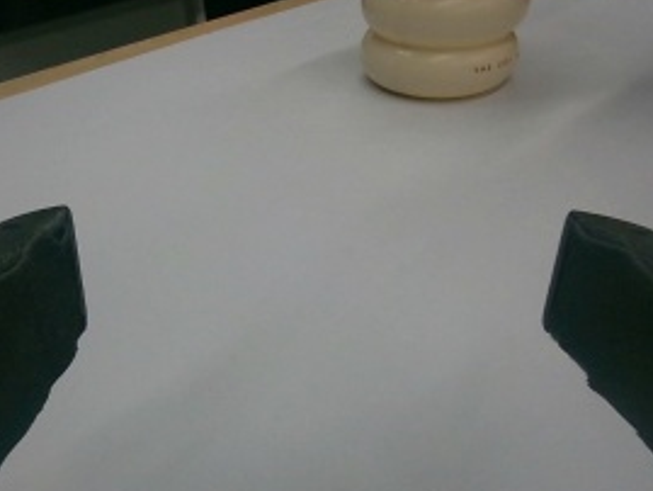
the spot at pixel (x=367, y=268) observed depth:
22.6 cm
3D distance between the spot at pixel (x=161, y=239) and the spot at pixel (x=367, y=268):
9.7 cm
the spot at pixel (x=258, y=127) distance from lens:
33.3 cm
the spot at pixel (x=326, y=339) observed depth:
19.5 cm
